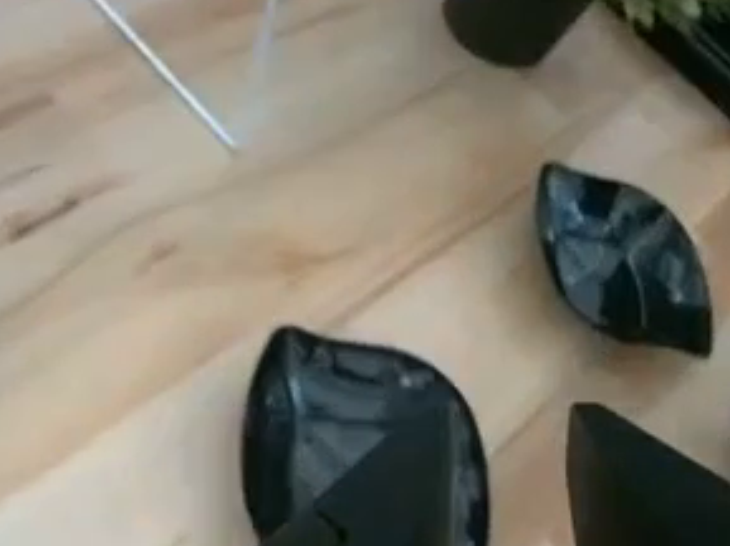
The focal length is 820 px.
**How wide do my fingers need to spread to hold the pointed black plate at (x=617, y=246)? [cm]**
8.0

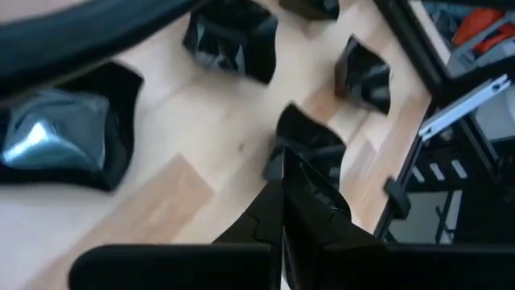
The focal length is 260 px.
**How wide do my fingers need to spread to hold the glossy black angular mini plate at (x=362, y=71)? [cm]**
8.1

